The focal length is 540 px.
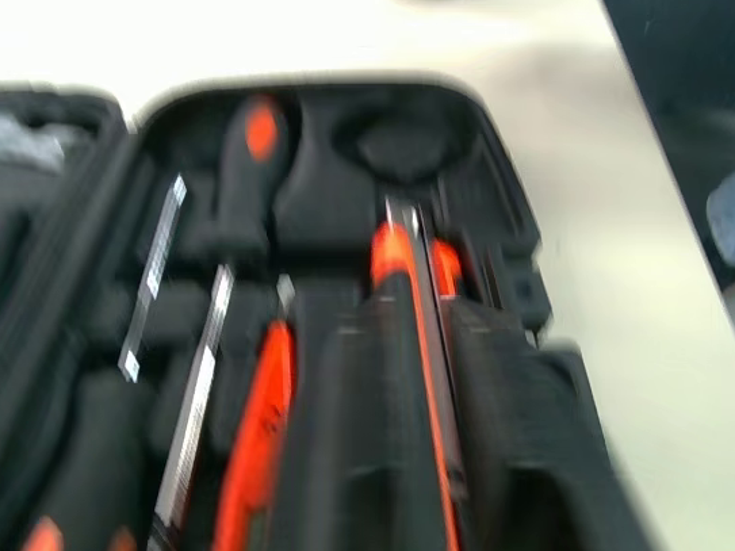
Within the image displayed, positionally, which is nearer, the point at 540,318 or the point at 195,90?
the point at 540,318

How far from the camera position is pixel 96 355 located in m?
0.147

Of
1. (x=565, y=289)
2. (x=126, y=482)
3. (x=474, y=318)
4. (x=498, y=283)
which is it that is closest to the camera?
(x=474, y=318)

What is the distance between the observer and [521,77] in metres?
0.280

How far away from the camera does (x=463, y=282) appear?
0.532 ft

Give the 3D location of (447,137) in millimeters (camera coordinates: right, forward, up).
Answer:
(32, 216, 56)

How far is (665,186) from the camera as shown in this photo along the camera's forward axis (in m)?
0.220

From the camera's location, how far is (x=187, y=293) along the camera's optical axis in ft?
0.522

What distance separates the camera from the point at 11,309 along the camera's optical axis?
14.9 centimetres

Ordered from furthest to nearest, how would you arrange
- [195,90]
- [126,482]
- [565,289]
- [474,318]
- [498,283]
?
[195,90]
[565,289]
[498,283]
[126,482]
[474,318]

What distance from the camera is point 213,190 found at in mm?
200

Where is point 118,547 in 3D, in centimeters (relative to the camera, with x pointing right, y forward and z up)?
(-5.4, 11.4, -5.9)

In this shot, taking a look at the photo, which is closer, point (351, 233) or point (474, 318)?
point (474, 318)

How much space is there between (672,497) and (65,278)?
0.585 ft

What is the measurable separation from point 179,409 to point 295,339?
0.115 feet

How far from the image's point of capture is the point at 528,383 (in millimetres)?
67

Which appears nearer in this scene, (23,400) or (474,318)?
(474,318)

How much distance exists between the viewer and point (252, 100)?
22.8 centimetres

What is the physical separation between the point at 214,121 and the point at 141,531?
0.537 ft

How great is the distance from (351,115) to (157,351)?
12.5cm

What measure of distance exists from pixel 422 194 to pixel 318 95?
7.1 cm

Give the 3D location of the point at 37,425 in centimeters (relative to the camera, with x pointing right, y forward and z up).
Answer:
(-8.1, 13.0, -3.7)

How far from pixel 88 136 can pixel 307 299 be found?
0.417ft
